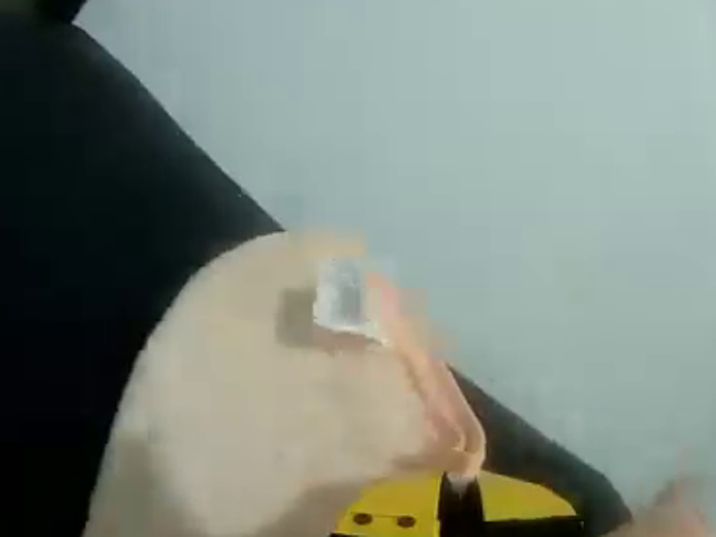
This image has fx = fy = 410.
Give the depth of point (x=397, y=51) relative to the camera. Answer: 41cm.
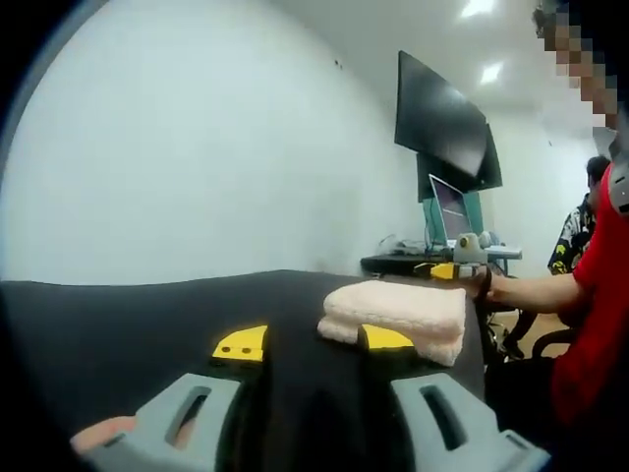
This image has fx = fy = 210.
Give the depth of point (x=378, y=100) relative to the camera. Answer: 146cm.
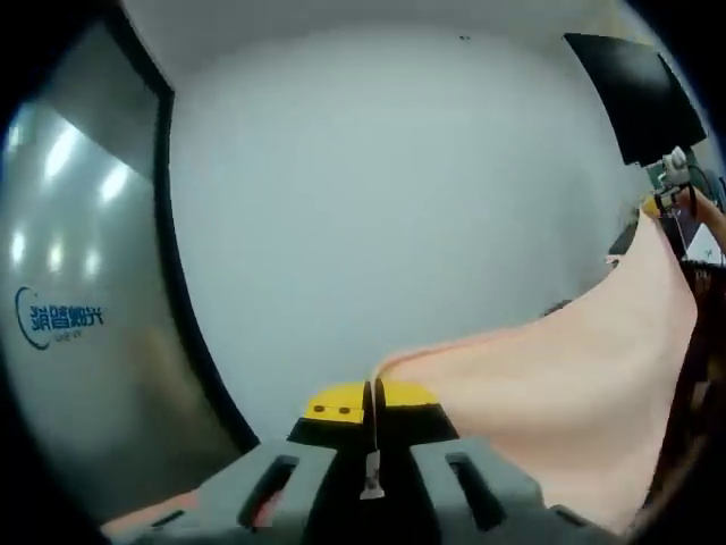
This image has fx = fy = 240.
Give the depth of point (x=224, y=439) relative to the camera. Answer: 48cm.
